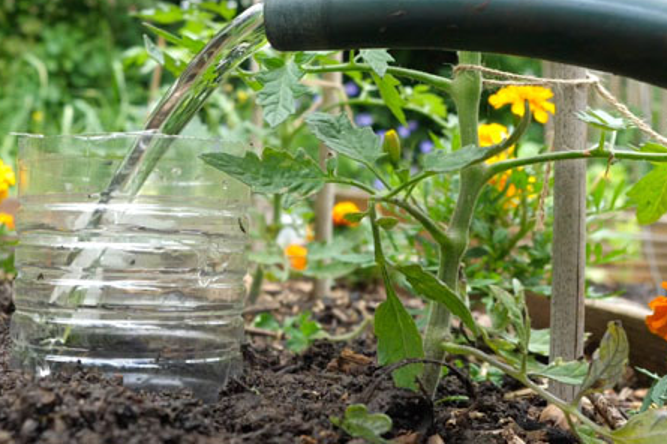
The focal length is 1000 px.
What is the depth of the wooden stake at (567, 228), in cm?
43.5
